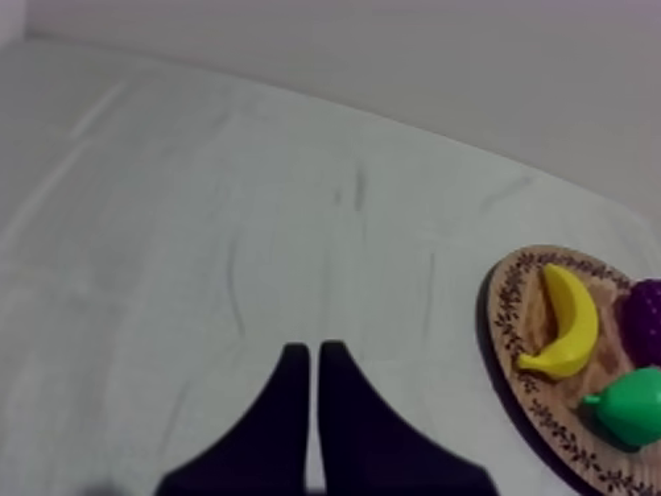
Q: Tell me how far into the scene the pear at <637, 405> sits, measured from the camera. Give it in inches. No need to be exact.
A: Roughly 13in from the viewpoint.
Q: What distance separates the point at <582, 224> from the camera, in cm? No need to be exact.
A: Depth: 63cm.
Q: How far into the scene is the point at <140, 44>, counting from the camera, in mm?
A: That's 623mm.
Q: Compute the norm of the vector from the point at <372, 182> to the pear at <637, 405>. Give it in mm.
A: About 346mm.
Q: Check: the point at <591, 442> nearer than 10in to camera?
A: Nope
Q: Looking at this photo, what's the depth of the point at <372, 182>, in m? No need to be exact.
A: 0.54m or so.
